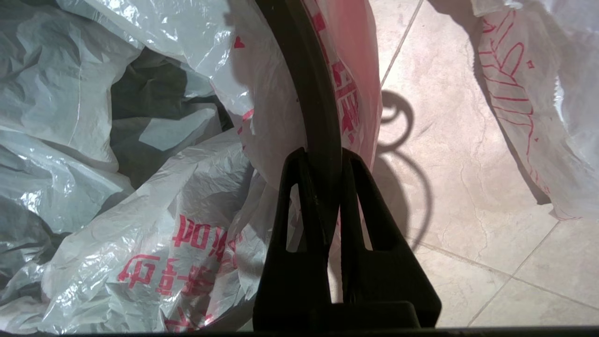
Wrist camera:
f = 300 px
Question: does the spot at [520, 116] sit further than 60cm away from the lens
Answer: nope

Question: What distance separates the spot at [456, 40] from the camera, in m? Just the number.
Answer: 0.332

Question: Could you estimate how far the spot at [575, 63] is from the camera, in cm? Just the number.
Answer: 19.1

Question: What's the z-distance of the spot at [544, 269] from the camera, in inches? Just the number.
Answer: 17.3

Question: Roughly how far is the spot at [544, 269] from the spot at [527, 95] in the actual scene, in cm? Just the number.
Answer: 30.7

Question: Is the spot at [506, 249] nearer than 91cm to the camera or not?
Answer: yep

